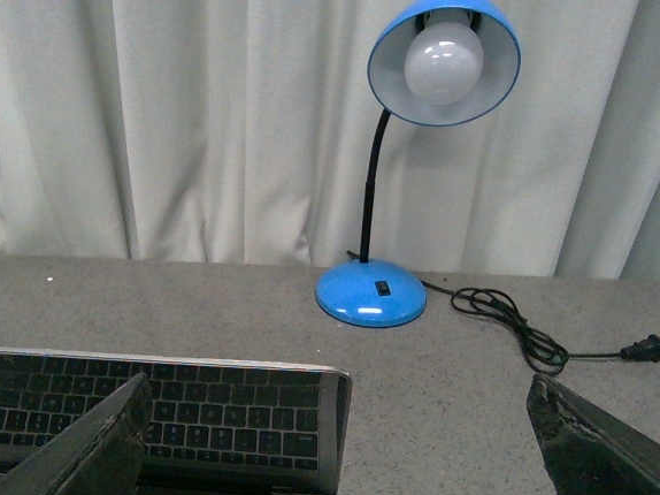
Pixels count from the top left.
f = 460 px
How far would my fingertips travel in a straight line to get to the blue desk lamp? Measure in centimeters.
=> 32.7 centimeters
